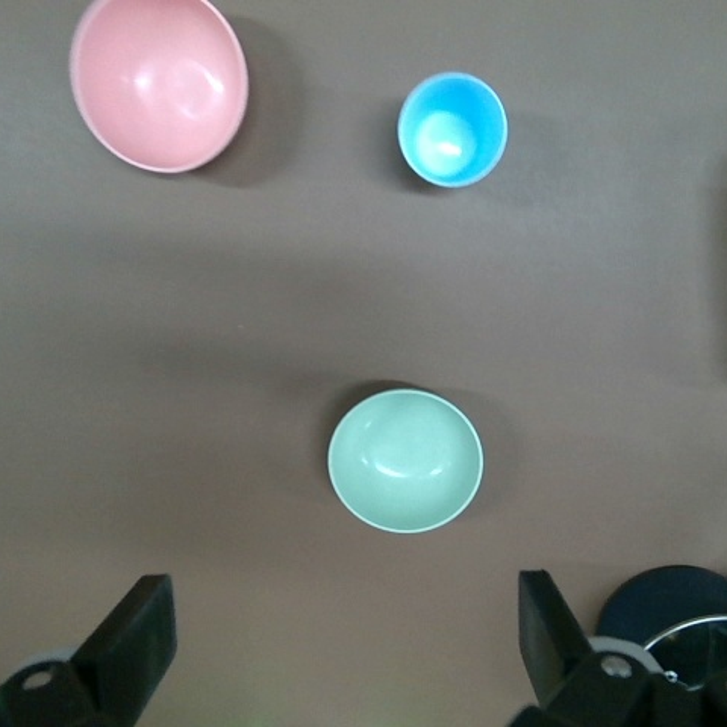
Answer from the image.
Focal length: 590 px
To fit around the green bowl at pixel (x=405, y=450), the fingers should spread 13.6 centimeters.
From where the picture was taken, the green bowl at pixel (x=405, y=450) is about 55.6 centimeters away.
